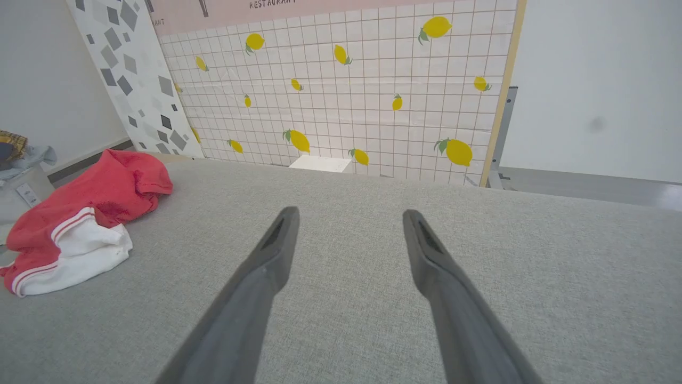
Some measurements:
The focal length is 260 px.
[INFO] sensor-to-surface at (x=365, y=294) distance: 24.1 cm
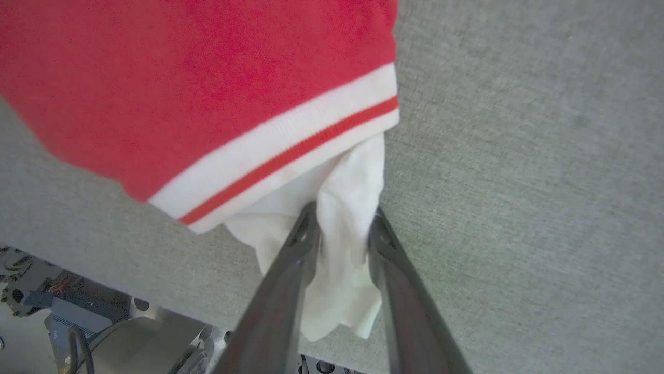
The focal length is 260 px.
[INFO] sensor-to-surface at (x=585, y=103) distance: 8.0 cm
